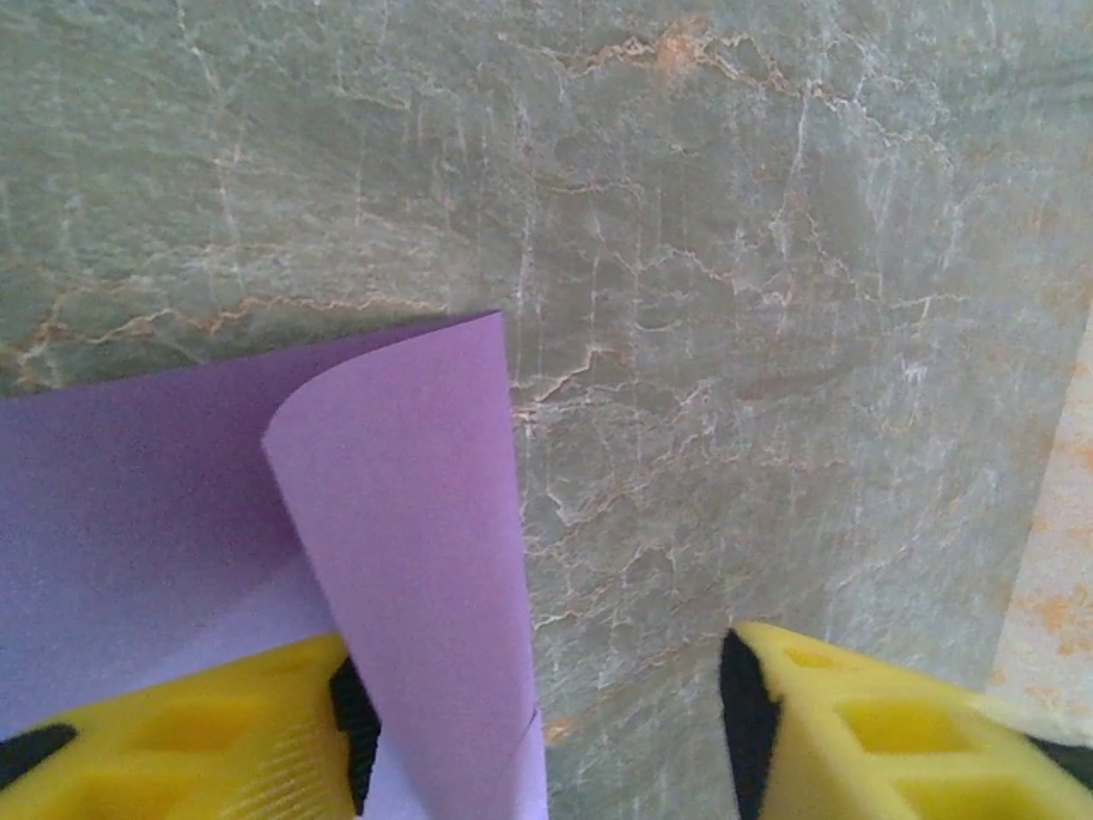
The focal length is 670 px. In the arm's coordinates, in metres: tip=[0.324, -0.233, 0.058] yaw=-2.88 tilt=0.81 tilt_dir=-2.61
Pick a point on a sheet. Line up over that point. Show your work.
Sheet: pixel (409, 513)
Spot straight below the gripper: (416, 581)
Offset right in the picture ≈ 0.000 m
Offset up in the picture ≈ 0.012 m
Picture right, in the arm's axes = (cos(yaw), sin(yaw)) = (cos(-2.88), sin(-2.88)) = (-0.966, -0.259)
Picture up, in the arm's axes = (-sin(yaw), cos(yaw)) = (0.259, -0.966)
Move = offset right × picture right + offset up × picture up = 0.000 × (-0.966, -0.259) + 0.012 × (0.259, -0.966) = (0.003, -0.012) m
New position = tip + move = (0.324, -0.233) + (0.003, -0.012) = (0.327, -0.245) m
Distance to move = √(0.003² + (-0.012)²) = 0.012 m
Lined up before moving (within 0.02 m)? 0.012 < 0.02, so yes
